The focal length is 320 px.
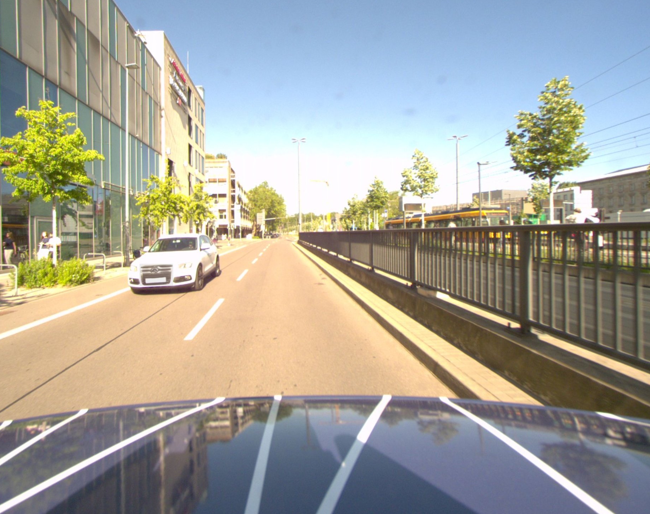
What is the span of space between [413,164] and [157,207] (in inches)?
655

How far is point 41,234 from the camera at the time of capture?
43.5 ft

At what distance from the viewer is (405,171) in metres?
21.4

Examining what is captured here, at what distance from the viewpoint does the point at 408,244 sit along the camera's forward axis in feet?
18.9

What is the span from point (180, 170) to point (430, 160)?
83.6 feet

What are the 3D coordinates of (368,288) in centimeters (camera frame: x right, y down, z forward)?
(92, 69, 766)

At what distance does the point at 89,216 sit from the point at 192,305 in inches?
575

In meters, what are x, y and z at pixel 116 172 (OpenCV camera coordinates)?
(-14.30, -5.71, 19.89)

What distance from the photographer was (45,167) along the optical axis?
9.32 meters

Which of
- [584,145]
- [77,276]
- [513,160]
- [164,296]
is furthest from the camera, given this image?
[513,160]

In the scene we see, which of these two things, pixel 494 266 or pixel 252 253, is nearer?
pixel 494 266

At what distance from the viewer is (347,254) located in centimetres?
1087

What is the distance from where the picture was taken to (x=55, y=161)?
895cm

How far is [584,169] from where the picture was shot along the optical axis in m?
11.7

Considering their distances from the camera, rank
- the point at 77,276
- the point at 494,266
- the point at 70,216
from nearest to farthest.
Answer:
the point at 494,266
the point at 77,276
the point at 70,216

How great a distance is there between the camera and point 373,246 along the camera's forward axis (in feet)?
26.1

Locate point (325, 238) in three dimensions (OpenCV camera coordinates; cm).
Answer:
(-10, -93, 1614)

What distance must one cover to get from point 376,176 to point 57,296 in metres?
27.8

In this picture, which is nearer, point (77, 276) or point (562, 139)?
point (77, 276)

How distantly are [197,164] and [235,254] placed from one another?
73.1ft

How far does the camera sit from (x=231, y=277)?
12.0 meters

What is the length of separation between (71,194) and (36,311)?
206 inches

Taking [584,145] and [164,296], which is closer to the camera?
[164,296]
